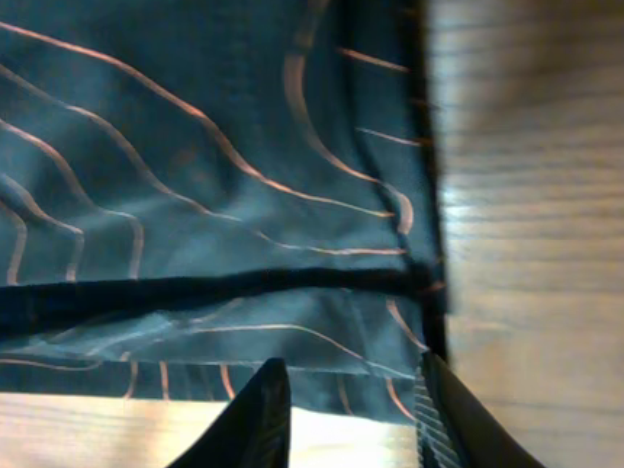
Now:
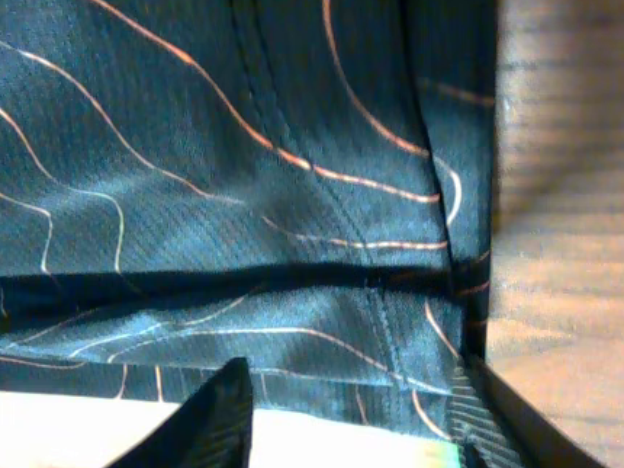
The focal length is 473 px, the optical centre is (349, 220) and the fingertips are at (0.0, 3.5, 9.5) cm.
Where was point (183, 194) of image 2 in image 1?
[192, 214]
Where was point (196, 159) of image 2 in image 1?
[204, 186]
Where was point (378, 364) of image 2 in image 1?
[355, 354]
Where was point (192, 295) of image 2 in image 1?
[197, 298]
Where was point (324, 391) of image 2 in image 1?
[311, 383]
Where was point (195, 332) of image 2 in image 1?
[199, 329]
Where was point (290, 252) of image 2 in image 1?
[279, 259]
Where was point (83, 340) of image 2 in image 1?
[103, 338]
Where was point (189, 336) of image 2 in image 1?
[194, 333]
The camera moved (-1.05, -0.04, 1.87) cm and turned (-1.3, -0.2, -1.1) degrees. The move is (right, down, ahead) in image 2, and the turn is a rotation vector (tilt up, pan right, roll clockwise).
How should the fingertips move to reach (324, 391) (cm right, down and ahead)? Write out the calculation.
In image 1: (311, 383)
Lens distortion: small
Without the rotation = (311, 383) rotated by (1.3, 0.2, 1.1) degrees = (310, 370)
Disparity in y = 370 − 391 = -21 px
Pixels from centre = 370 − 220 = 150 px
Depth = (focal length × move down − pixels from centre × move ahead) ÷ disparity = (473 × (-0.04) − 150 × 1.87) ÷ (-21) = (-18.92 − 280.5) ÷ (-21) = -299.42 ÷ (-21) = 14.3 cm
Right of the camera = (x − centre x) × depth ÷ focal length = (324 − 349) × 14.3 ÷ 473 = -0.8 cm
Down from the camera = (y − centre y) × depth ÷ focal length = (391 − 220) × 14.3 ÷ 473 = 5.2 cm
Offset = (right, down, depth) − fingertips = (-0.8, 5.2, 14.3) − (0.0, 3.5, 9.5) = (-0.8, 1.7, 4.8) cm
Would the fingertips close on that exact spot? no
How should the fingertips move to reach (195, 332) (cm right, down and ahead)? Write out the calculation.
In image 1: (199, 329)
Lens distortion: small
Without the rotation = (199, 329) rotated by (1.3, 0.2, 1.1) degrees = (200, 315)
Disparity in y = 315 − 332 = -17 px
Pixels from centre = 315 − 220 = 95 px
Depth = (focal length × move down − pixels from centre × move ahead) ÷ disparity = (473 × (-0.04) − 95 × 1.87) ÷ (-17) = (-18.92 − 177.65) ÷ (-17) = -196.57 ÷ (-17) = 11.6 cm
Right of the camera = (x − centre x) × depth ÷ focal length = (195 − 349) × 11.6 ÷ 473 = -3.8 cm
Down from the camera = (y − centre y) × depth ÷ focal length = (332 − 220) × 11.6 ÷ 473 = 2.7 cm
Offset = (right, down, depth) − fingertips = (-3.8, 2.7, 11.6) − (0.0, 3.5, 9.5) = (-3.8, -0.8, 2.1) cm
Would the fingertips close on that exact spot? no
